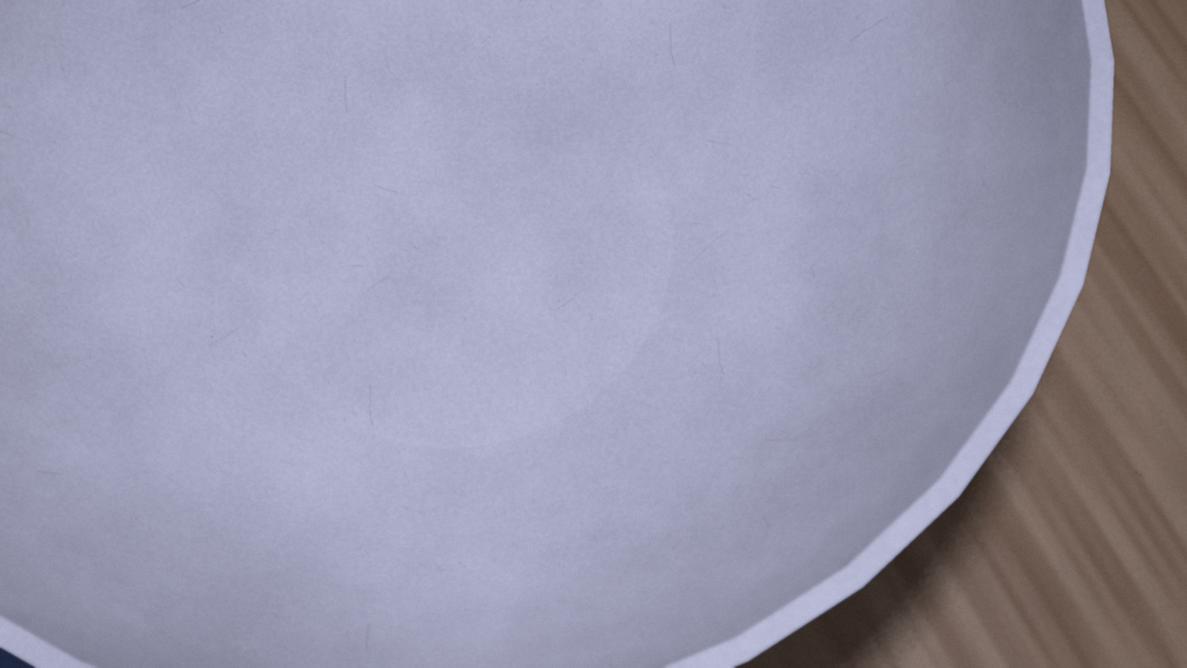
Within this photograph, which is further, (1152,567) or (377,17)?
(377,17)

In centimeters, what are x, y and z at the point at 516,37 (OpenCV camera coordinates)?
(-1.4, -5.5, 29.7)

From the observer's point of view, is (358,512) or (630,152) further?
(630,152)

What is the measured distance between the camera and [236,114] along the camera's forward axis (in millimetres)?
291

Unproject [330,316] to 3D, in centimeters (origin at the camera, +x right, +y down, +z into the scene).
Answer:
(-4.6, -0.3, 28.0)

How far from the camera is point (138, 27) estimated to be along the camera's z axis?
28.2 centimetres

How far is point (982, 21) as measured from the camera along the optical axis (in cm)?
24.5

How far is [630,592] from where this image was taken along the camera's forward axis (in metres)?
0.238

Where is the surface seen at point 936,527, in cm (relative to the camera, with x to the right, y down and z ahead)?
(5.8, 3.3, 27.1)

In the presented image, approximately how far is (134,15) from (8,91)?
27 millimetres

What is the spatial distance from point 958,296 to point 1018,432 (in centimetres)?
4.9

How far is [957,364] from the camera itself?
226mm

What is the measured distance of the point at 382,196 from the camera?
0.945ft

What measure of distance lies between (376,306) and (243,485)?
0.040 m

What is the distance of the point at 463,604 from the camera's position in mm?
244

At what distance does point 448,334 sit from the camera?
0.916 ft

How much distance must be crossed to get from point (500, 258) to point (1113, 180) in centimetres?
11.2

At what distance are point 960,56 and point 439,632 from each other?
119 millimetres

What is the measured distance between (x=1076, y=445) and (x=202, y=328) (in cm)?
15.1

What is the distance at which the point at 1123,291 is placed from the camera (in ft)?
0.935
